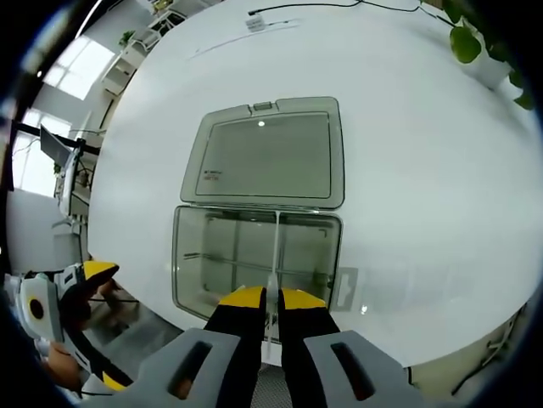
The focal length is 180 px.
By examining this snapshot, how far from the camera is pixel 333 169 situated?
14.6 cm

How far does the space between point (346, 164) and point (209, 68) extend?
0.328 meters

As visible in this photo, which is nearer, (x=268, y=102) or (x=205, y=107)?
(x=268, y=102)

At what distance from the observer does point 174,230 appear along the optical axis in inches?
6.77

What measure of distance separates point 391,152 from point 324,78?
0.436 ft

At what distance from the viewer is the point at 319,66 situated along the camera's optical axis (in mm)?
194

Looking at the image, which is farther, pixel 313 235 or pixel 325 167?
pixel 313 235

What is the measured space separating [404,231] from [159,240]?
330 millimetres

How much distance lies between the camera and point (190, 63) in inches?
11.72

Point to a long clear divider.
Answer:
[277,246]

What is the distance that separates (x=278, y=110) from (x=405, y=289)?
237 millimetres

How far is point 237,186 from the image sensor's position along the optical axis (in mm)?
173

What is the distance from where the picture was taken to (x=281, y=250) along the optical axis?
0.181 metres

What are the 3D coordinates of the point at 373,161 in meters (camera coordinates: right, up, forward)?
(0.107, 0.048, 0.163)

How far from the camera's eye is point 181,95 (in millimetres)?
276

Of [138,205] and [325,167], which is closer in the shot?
[325,167]

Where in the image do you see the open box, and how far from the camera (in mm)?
(180,263), 175 mm

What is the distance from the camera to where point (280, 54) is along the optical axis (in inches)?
8.55

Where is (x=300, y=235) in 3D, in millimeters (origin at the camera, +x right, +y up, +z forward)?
(29, -28, 176)
